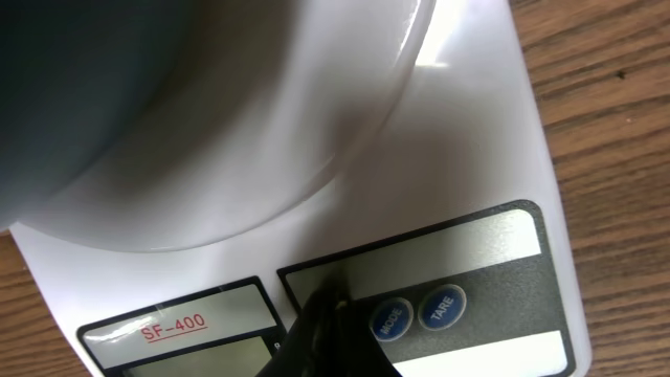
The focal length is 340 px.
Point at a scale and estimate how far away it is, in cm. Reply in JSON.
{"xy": [436, 223], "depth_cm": 8.5}
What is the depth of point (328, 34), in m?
0.080
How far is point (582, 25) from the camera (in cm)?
8.9
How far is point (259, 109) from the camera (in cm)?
8.6
